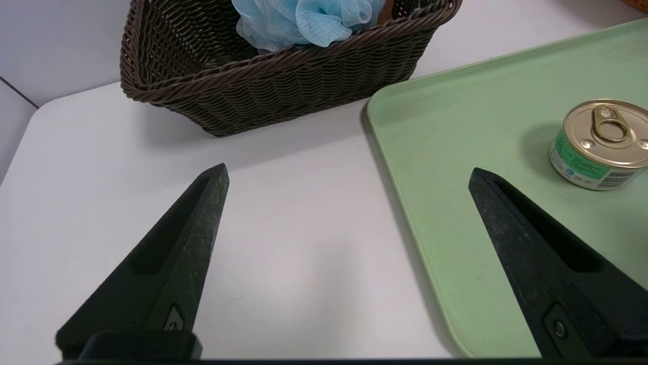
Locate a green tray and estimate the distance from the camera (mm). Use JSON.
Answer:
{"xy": [455, 151], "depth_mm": 298}

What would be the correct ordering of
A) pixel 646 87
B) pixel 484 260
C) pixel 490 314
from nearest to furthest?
pixel 490 314
pixel 484 260
pixel 646 87

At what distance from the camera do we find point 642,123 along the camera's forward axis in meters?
0.241

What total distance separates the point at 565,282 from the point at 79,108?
542 millimetres

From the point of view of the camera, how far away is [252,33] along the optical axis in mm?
277

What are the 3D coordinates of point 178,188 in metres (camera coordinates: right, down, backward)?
(-0.147, 0.004, -0.331)

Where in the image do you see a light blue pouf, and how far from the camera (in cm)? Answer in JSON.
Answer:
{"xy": [304, 17], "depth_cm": 23.9}

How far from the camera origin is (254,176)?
0.324 m

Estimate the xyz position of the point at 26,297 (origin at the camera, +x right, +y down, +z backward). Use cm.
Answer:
(-26.7, 10.2, -29.1)

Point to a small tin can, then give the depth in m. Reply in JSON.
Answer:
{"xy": [602, 144], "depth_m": 0.238}

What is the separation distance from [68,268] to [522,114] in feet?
1.478

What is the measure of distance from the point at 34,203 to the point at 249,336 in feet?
0.979

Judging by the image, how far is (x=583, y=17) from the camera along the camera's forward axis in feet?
1.215

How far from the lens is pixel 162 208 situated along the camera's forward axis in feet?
1.053

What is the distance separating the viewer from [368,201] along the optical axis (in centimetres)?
28.8

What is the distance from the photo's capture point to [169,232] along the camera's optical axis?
0.274ft

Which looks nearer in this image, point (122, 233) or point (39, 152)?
point (122, 233)

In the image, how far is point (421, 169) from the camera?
294mm

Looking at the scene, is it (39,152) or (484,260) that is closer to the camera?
(484,260)

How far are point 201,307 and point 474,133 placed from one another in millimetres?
284
